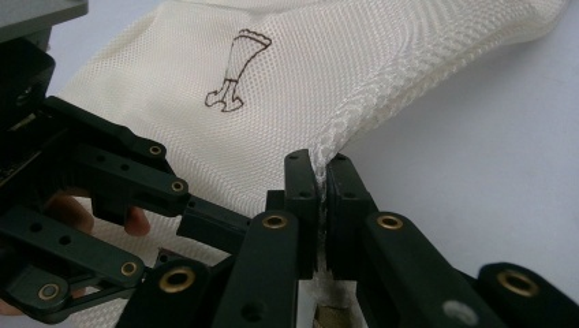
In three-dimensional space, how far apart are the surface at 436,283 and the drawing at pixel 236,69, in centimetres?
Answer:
23.7 centimetres.
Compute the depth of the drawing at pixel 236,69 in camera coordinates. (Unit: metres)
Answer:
0.253 metres.
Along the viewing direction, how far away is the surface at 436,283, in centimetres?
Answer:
5.1 centimetres.
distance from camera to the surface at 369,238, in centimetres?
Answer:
6.7 centimetres.
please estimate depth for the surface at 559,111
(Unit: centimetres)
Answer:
17.6 centimetres.
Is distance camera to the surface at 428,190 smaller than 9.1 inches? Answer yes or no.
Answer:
Yes.
